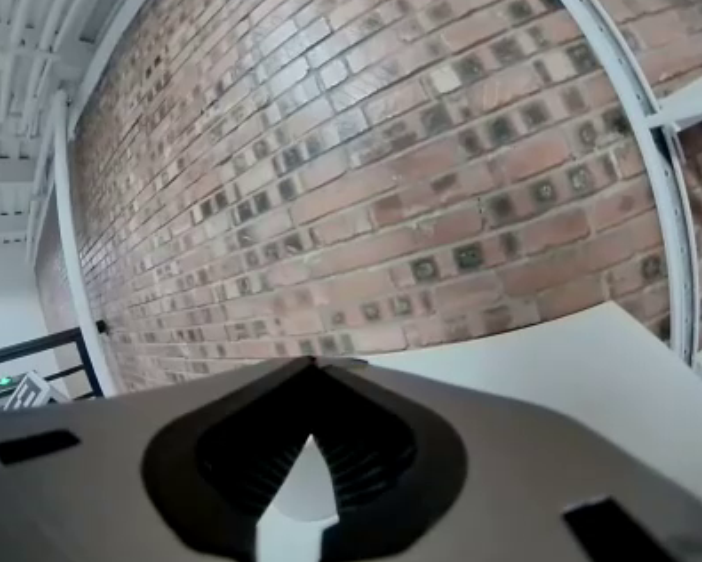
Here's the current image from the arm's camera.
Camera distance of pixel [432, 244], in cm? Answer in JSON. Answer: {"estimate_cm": 47.4}
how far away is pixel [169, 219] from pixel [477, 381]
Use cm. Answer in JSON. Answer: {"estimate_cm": 95.9}
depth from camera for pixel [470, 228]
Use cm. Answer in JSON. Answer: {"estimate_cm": 44.3}
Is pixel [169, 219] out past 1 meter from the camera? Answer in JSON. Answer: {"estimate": false}
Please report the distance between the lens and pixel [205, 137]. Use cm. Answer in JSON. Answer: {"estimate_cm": 61.8}
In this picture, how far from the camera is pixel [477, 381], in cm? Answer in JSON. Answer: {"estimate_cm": 45.9}
